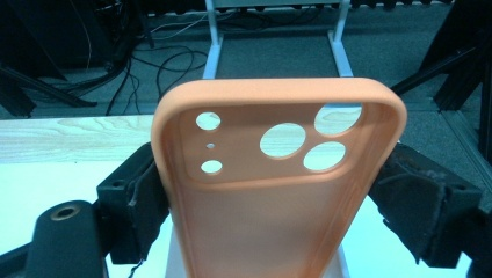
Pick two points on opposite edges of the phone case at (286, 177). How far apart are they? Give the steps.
Actual size ≈ 6.7 cm
Endpoints: (161, 177), (374, 177)
Apparent size = 374 - 161 = 213 px
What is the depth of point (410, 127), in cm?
113.1
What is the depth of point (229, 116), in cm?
7.0
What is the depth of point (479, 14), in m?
0.905
